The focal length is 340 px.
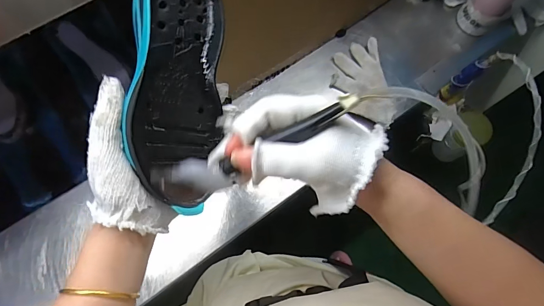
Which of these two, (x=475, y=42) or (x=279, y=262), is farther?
(x=475, y=42)

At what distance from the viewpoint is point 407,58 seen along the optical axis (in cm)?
73.7

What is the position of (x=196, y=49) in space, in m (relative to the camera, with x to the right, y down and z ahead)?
(-0.067, -0.092, 0.310)

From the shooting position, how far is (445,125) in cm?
72.5

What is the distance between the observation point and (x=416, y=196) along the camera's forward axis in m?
0.253

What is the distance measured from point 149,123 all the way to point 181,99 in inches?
1.40

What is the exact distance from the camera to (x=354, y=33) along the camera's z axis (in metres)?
0.732

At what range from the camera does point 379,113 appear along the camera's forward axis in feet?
2.123

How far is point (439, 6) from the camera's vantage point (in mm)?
768

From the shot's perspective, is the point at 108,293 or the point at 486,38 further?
the point at 486,38

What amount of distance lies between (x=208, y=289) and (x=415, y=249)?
25.2 cm

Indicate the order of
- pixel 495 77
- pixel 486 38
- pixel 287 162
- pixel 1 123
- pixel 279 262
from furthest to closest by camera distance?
pixel 495 77, pixel 486 38, pixel 1 123, pixel 279 262, pixel 287 162

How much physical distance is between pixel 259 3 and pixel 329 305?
56.7 centimetres

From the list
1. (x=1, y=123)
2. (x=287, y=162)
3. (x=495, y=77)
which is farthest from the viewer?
(x=495, y=77)

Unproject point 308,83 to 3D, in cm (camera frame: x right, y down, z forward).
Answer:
(7.5, -13.9, 69.2)

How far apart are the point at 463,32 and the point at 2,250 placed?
989 mm

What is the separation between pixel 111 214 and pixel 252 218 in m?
0.342

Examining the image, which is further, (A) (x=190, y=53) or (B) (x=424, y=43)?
(B) (x=424, y=43)

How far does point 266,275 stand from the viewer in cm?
38.5

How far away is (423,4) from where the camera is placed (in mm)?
771

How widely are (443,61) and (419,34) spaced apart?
0.083 m

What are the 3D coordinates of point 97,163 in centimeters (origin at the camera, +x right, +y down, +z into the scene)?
(-14.0, 0.9, 28.2)

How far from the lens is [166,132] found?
1.004ft
